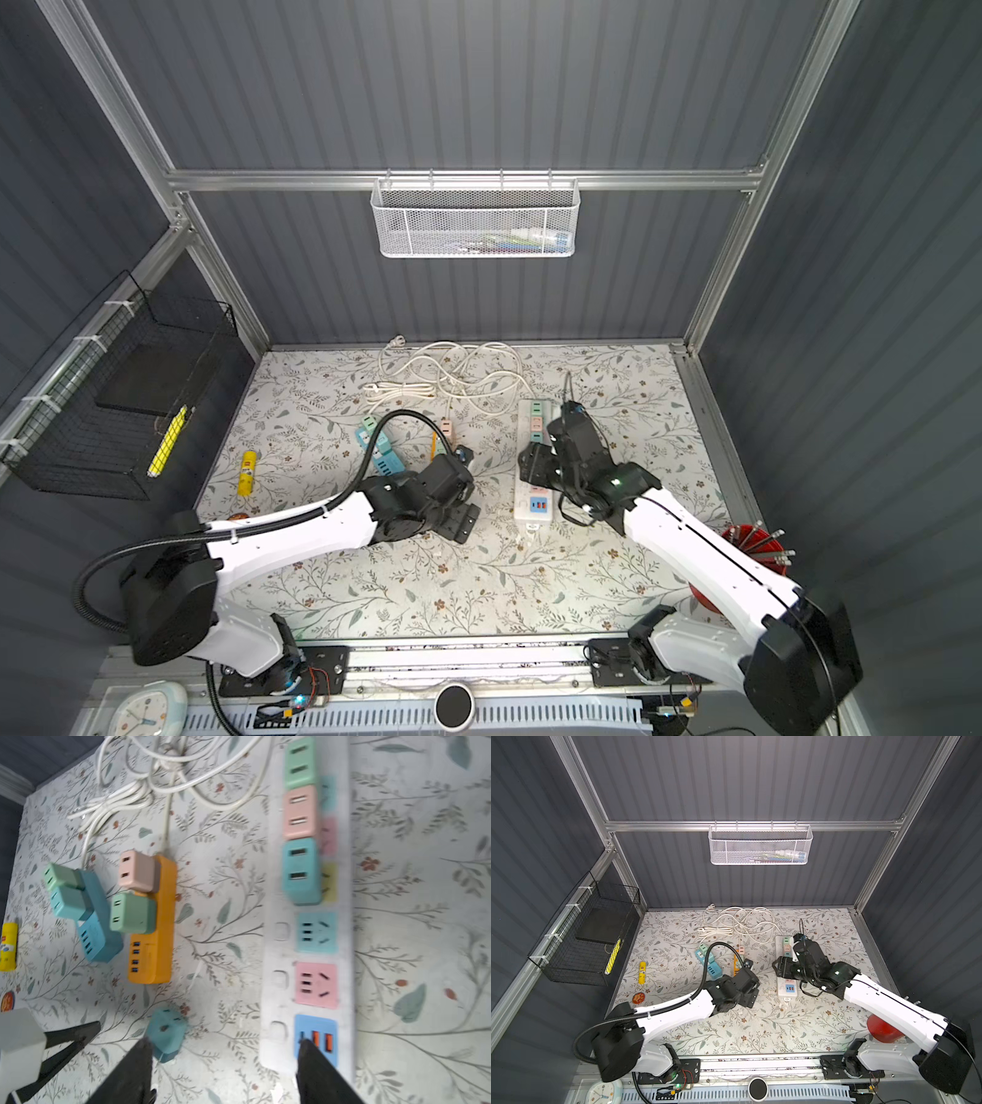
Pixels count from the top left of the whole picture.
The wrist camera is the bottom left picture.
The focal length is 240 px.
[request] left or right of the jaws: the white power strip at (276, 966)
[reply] Right
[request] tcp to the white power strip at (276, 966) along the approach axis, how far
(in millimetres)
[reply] 116 millimetres
